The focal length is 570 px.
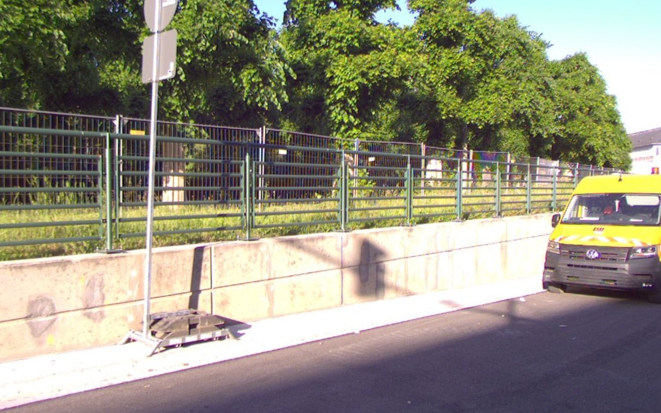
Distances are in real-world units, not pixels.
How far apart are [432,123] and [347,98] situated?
7431mm

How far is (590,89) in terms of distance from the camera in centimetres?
4157

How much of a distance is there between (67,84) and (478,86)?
59.6ft

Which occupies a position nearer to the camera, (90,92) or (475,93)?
(90,92)

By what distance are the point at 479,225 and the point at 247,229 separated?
20.4 feet

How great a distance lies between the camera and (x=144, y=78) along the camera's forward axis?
5.73 metres

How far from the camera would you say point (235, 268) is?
6.91m

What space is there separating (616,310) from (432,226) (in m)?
3.13

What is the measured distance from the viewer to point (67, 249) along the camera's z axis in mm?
6067

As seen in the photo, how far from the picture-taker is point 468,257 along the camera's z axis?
1180 cm

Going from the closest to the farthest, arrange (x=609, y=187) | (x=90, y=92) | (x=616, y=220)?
(x=616, y=220) → (x=609, y=187) → (x=90, y=92)

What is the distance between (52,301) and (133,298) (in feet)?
2.93

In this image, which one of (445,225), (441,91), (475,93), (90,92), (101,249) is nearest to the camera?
(101,249)

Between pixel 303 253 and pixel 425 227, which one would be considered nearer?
pixel 303 253

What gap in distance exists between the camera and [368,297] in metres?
9.12

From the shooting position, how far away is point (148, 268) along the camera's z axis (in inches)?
222

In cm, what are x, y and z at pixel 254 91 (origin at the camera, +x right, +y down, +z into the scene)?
(-203, -295, 1523)

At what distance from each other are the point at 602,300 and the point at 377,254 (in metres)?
4.69

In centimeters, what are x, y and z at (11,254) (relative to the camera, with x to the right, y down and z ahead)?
(-329, 48, 556)

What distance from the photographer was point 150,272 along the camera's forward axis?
569cm

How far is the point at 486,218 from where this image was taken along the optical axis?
1236cm

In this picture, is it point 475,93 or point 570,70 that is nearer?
point 475,93

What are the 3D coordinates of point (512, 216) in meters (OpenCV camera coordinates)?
(3.95, 0.22, 13.35)
